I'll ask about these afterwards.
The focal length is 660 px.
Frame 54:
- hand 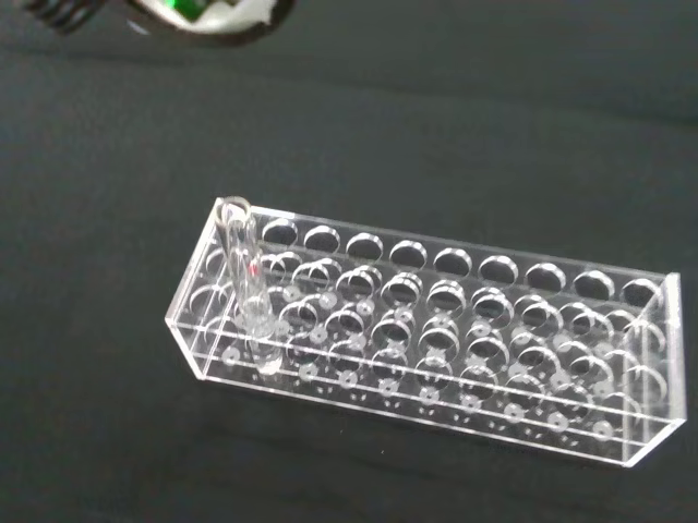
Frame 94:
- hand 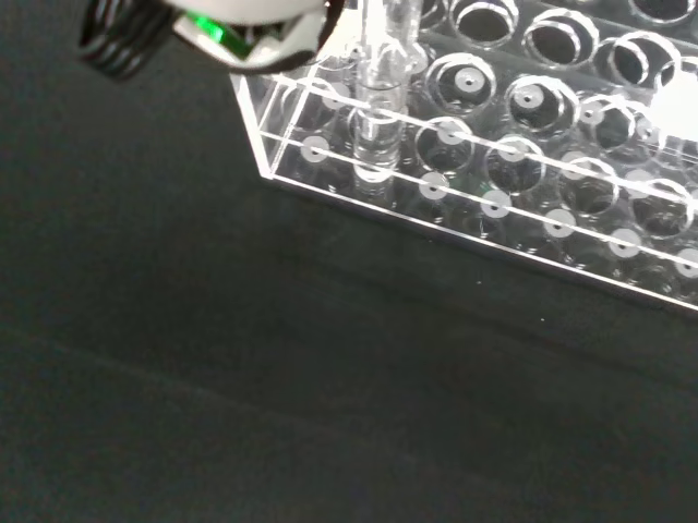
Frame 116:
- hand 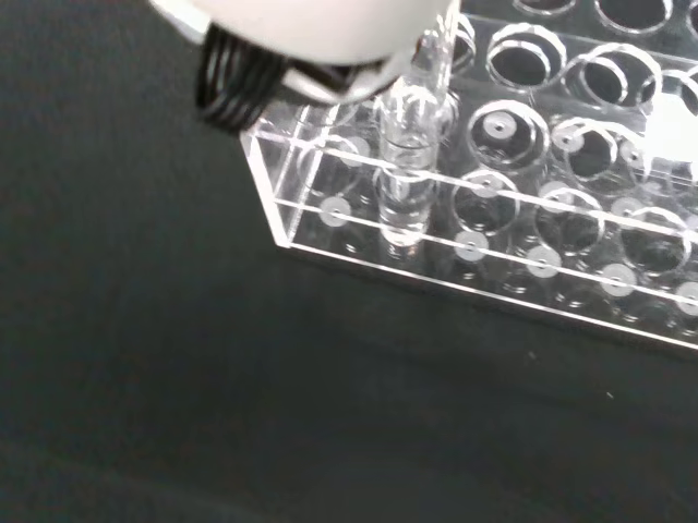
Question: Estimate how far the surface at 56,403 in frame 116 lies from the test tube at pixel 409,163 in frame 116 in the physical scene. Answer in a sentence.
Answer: The direct distance between the test tube at pixel 409,163 in frame 116 and the surface at 56,403 in frame 116 works out to 135 millimetres.

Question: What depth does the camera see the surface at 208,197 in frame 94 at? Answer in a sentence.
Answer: Along the camera's viewing axis, the surface at 208,197 in frame 94 is 255 millimetres out.

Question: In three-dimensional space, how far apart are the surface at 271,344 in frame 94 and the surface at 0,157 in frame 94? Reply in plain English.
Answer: Straight-line distance, the surface at 271,344 in frame 94 to the surface at 0,157 in frame 94: 130 millimetres.

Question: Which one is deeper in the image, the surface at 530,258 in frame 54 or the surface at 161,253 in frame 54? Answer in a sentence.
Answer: Comparing how far the surface at 161,253 in frame 54 and the surface at 530,258 in frame 54 are from the camera, the farther is the surface at 161,253 in frame 54.

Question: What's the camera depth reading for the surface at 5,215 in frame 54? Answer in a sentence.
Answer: The surface at 5,215 in frame 54 has a depth from the camera of 466 millimetres.

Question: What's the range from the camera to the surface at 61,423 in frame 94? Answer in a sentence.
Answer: In camera coordinates, the surface at 61,423 in frame 94 has a depth of 229 millimetres.

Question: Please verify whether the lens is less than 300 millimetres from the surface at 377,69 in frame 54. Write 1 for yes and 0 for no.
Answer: 0

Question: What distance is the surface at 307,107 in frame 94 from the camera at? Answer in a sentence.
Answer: The range from the camera to the surface at 307,107 in frame 94 is 260 millimetres.

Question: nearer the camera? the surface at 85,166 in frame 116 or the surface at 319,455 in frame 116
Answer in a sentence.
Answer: Of the surface at 319,455 in frame 116 and the surface at 85,166 in frame 116, the one nearer the lens is the surface at 319,455 in frame 116.

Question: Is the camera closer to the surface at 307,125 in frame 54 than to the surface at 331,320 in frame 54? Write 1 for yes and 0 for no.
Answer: 0

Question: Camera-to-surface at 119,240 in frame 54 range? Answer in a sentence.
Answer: The surface at 119,240 in frame 54 is at a depth of 453 millimetres.

